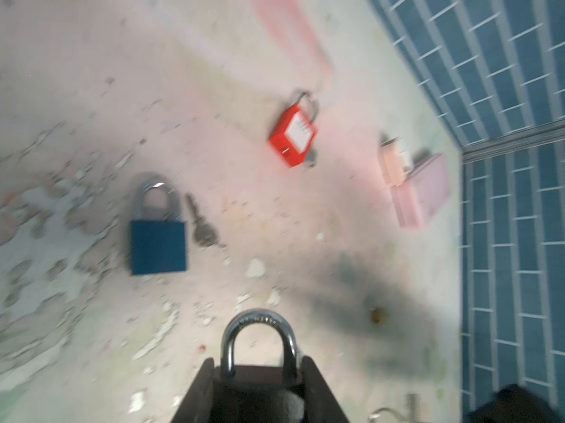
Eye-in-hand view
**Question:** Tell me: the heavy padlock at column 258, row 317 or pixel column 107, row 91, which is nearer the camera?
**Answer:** the heavy padlock at column 258, row 317

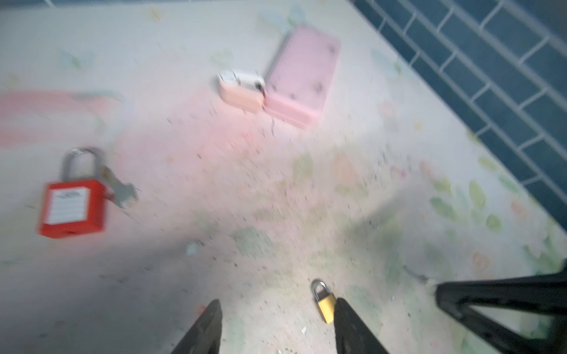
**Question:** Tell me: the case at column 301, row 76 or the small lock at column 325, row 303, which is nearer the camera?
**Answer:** the small lock

